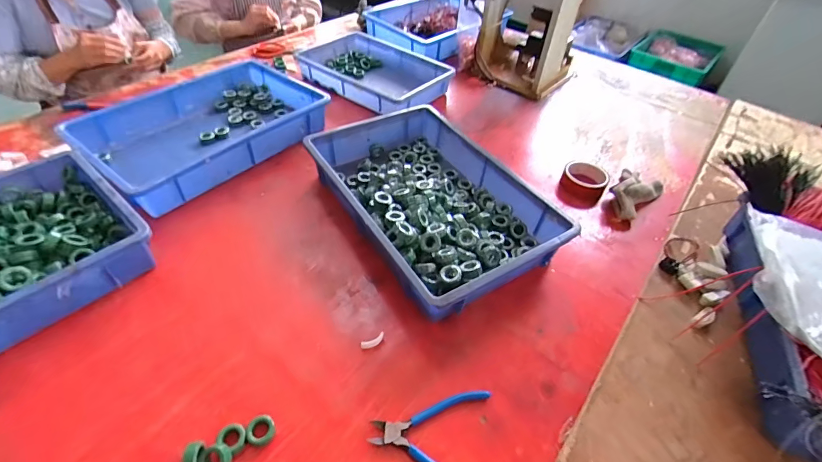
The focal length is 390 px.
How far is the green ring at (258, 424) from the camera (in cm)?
44.3
